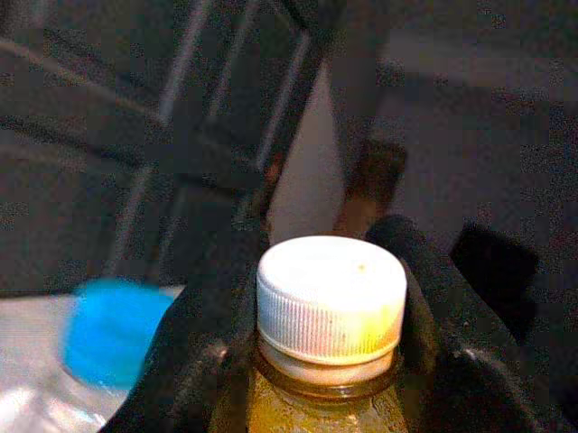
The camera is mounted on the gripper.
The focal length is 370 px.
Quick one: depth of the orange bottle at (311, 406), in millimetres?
The depth is 64mm.
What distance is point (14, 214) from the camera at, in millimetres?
I'd estimate 435mm.
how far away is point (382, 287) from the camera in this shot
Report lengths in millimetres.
Roughly 61mm.
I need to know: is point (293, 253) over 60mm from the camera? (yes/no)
Yes.
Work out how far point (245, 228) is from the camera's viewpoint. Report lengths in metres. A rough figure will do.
Estimated at 0.08m.
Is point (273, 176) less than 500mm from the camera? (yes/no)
No.
